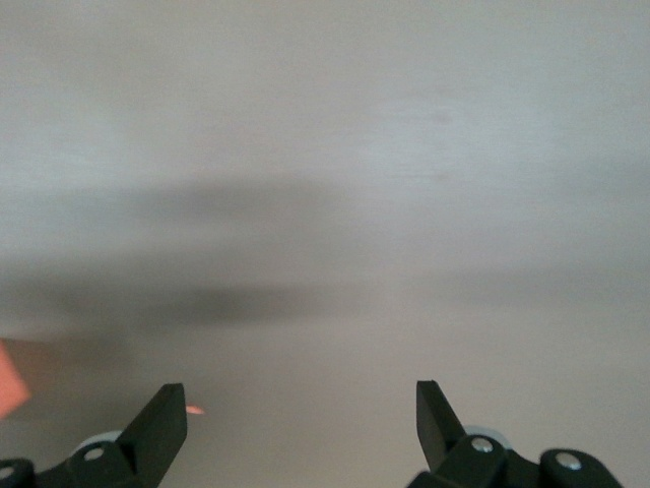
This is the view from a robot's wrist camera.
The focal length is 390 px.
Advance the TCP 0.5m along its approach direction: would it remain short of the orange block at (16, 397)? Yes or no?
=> no
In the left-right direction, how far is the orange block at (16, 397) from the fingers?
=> I'd say 28.2cm left.
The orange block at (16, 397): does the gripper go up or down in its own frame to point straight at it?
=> It's down.
